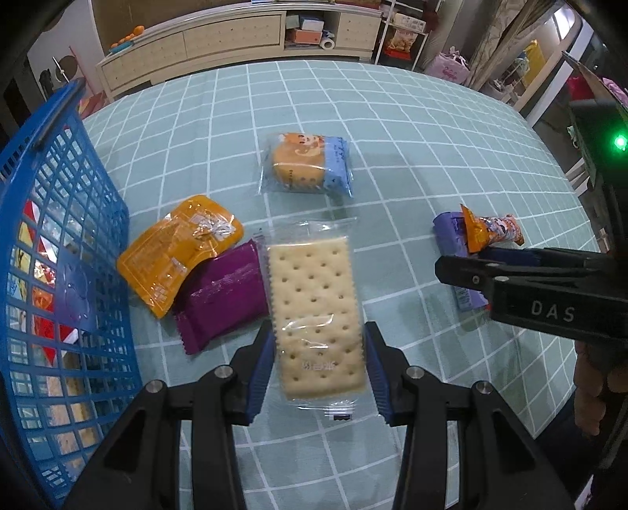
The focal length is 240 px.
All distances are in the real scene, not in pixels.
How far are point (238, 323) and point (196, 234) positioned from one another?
0.060 meters

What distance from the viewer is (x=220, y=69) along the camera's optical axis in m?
0.234

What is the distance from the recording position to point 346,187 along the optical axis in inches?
6.28

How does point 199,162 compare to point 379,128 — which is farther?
point 379,128

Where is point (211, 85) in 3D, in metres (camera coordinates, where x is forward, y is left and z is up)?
(0.214, 0.129, 0.216)

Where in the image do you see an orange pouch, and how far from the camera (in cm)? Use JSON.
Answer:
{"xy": [178, 252], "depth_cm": 12.5}

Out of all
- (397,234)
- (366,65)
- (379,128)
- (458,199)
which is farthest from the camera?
(366,65)

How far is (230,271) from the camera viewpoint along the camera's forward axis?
0.418 feet

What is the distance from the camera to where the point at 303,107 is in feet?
0.666

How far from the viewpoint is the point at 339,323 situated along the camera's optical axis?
0.317 ft

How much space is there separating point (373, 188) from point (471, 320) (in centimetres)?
12.1

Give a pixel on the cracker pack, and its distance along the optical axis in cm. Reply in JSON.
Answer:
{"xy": [318, 315], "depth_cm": 9.8}

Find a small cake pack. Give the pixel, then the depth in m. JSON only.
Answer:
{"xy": [305, 163], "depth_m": 0.149}

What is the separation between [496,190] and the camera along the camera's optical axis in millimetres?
196

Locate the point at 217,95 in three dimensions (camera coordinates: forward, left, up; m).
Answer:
(0.204, 0.112, 0.187)

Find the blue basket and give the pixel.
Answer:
[59,236]

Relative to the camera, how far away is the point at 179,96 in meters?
0.204

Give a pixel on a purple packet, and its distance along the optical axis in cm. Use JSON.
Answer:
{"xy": [221, 296], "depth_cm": 12.2}

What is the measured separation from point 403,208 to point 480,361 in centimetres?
12.6

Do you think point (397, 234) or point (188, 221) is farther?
point (397, 234)

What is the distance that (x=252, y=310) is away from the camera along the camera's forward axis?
4.81 inches

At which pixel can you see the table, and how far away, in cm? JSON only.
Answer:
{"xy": [392, 129], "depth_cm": 20.5}

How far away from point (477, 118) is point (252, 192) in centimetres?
35.4
